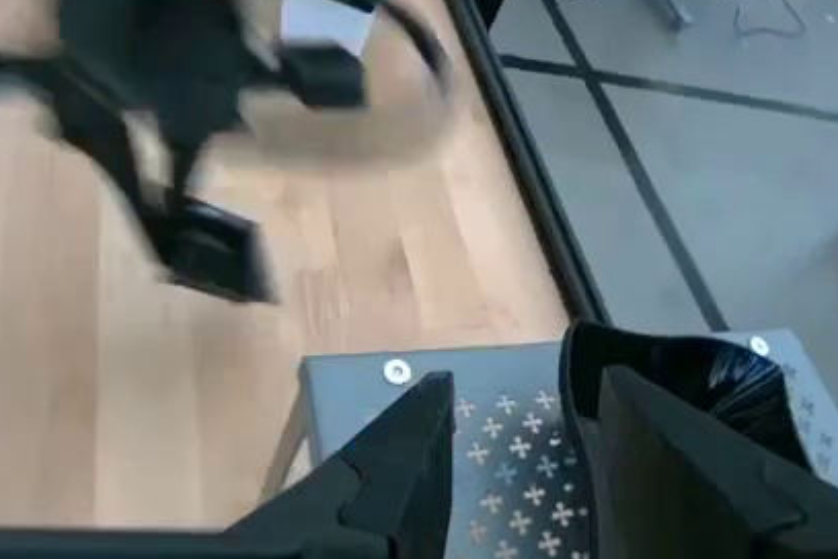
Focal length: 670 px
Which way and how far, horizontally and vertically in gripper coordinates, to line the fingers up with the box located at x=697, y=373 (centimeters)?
Right 7 centimeters, down 5 centimeters
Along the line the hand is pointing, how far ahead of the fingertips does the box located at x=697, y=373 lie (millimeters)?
109 millimeters
